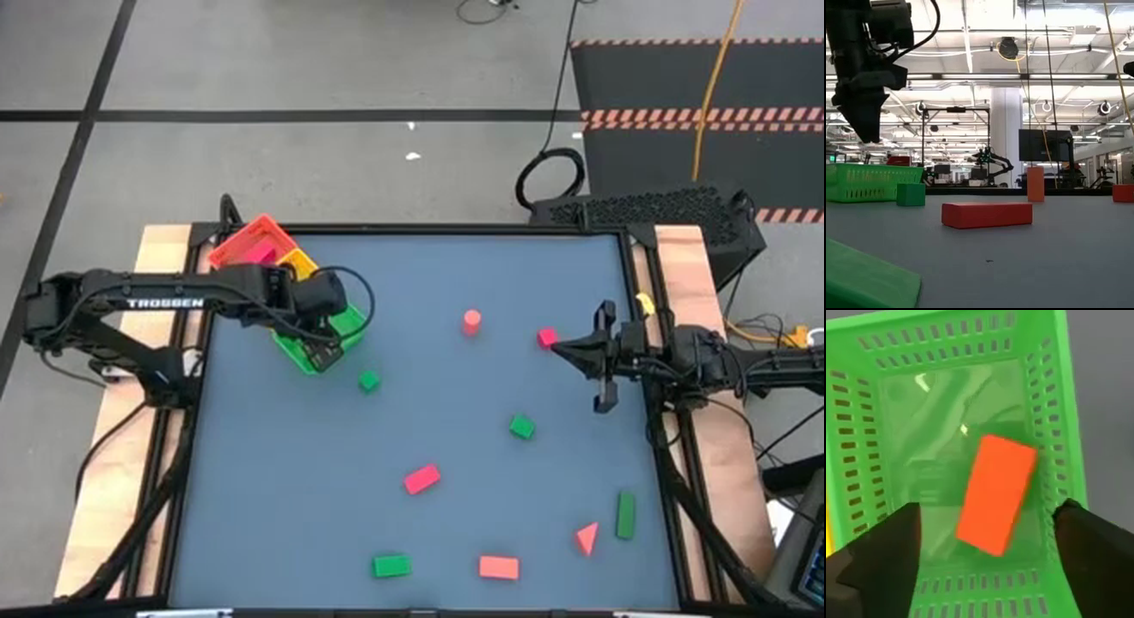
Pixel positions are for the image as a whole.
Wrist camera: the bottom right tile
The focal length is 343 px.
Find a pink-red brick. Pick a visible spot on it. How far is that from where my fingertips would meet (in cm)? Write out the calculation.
Where the fingertips would meet: at (988, 523), depth ~ 11.0 cm
Pink-red brick: at (997, 493), depth ~ 18.7 cm
Forward = object depth - fingertip depth = 18.7 - 11.0 = 7.7 cm
Right of the fingertips ~ 1.2 cm
Down from the fingertips ~ -0.3 cm
Total distance = sqrt(forward**2 + right**2 + down**2) = sqrt(7.7**2 + 1.2**2 + (-0.3)**2) = 7.8 cm
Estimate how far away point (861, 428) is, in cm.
18.8
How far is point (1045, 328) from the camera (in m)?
0.159
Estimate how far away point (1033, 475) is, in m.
0.206
